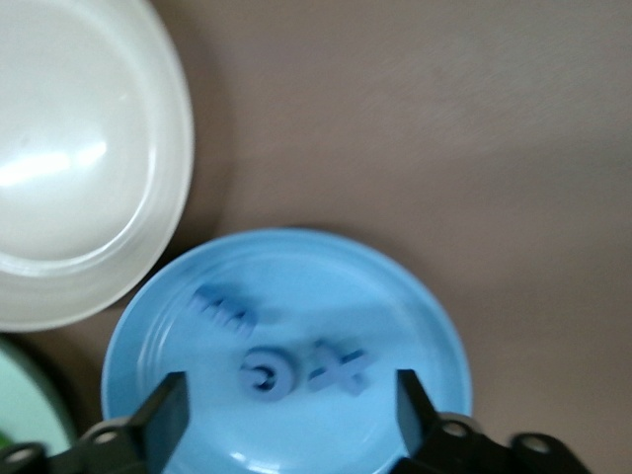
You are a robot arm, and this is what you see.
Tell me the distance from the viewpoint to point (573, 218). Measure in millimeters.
212 mm
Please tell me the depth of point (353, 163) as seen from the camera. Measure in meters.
0.210 m
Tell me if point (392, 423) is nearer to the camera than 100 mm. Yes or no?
no
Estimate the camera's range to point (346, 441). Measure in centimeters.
22.8 cm
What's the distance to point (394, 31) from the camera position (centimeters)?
19.8 cm
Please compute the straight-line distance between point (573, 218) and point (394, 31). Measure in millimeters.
142 mm
